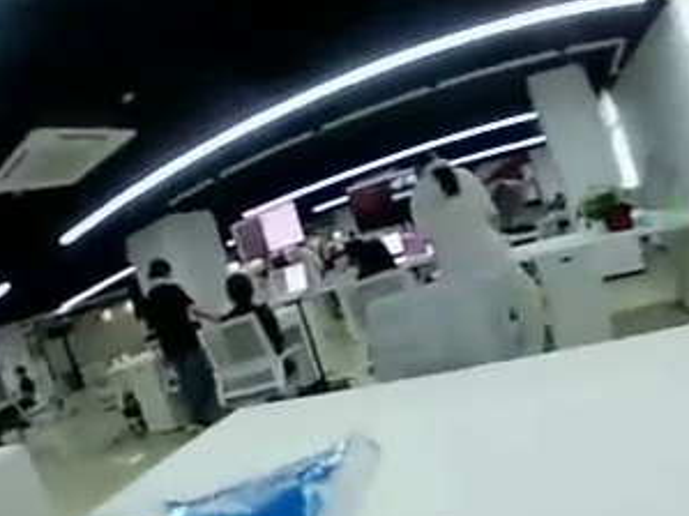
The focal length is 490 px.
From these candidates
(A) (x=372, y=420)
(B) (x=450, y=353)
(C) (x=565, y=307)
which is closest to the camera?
(A) (x=372, y=420)

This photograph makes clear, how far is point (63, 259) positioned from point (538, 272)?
201.10 inches

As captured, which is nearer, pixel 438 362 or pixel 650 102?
pixel 438 362

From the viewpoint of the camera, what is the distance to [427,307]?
1365mm

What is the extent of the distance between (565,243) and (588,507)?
291.1cm

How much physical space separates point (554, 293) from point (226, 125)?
9.936 feet

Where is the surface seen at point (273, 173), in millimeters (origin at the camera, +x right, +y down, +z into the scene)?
(-831, -1027, 5721)

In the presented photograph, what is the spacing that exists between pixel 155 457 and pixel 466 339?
10.404ft

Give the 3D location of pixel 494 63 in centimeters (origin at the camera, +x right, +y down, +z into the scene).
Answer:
(161.4, -218.7, 481.7)

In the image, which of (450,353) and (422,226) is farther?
(422,226)

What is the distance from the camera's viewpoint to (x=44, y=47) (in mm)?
2135

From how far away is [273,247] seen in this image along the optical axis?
380.9 centimetres

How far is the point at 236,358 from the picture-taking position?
9.893 feet

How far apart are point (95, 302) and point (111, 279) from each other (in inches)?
13.60

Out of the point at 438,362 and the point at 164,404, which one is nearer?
the point at 438,362

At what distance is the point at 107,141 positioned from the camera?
3.178 m

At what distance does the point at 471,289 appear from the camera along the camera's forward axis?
4.304 ft

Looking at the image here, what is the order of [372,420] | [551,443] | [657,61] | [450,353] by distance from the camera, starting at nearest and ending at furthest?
[551,443], [372,420], [450,353], [657,61]

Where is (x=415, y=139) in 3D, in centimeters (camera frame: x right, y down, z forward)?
(82.8, -140.4, 550.0)

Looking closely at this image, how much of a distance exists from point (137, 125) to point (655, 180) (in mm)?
5141

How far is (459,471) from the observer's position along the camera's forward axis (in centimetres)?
56.7

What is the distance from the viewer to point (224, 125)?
4.175 metres

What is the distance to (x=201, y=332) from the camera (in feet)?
10.094
